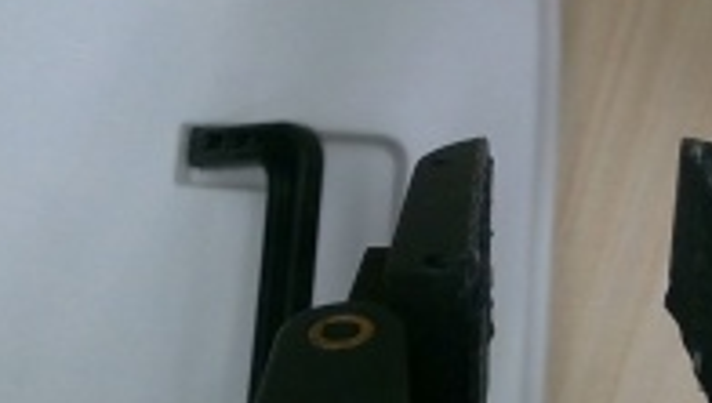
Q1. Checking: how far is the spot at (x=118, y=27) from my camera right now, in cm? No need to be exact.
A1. The spot at (x=118, y=27) sits about 22cm away.

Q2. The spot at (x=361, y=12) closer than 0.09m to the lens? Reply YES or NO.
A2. NO

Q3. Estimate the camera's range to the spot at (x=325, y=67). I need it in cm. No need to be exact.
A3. Around 21cm.

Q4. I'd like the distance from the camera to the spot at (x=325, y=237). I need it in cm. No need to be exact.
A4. I'd estimate 22cm.

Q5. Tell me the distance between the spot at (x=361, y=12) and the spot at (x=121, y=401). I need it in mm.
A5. Around 116mm.

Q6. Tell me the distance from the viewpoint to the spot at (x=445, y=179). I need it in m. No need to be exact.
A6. It's roughly 0.10m from the lens.

